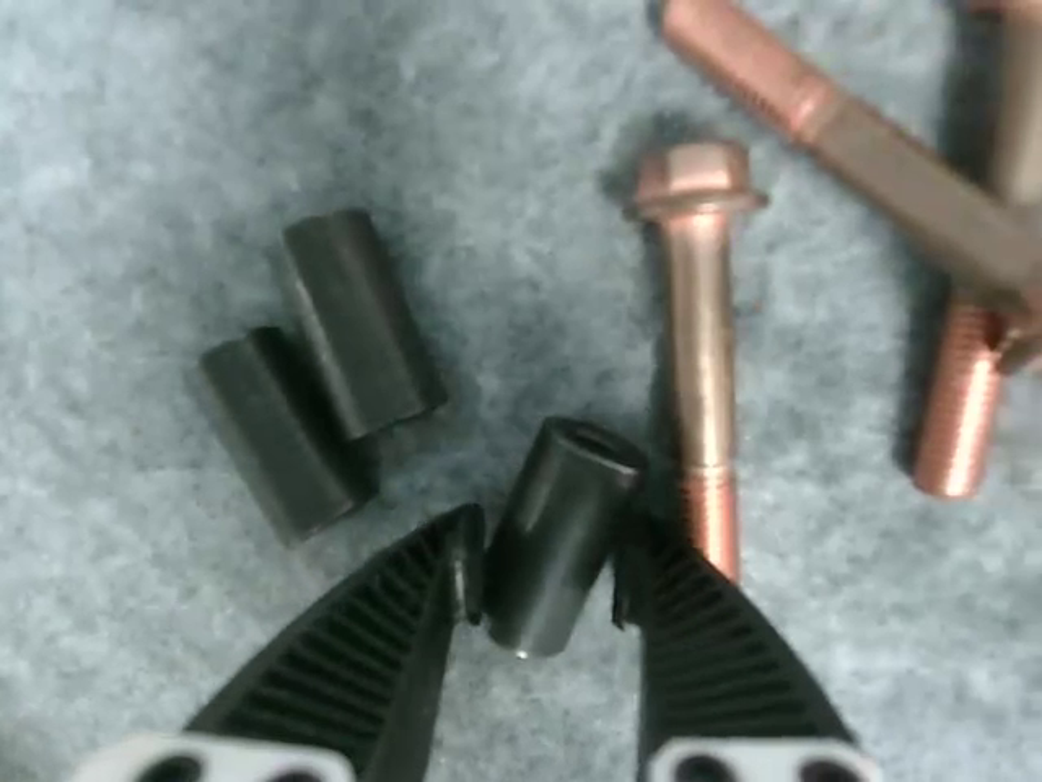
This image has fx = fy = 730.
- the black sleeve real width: 1.7 cm
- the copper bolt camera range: 10.5 cm
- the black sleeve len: 3.6 cm
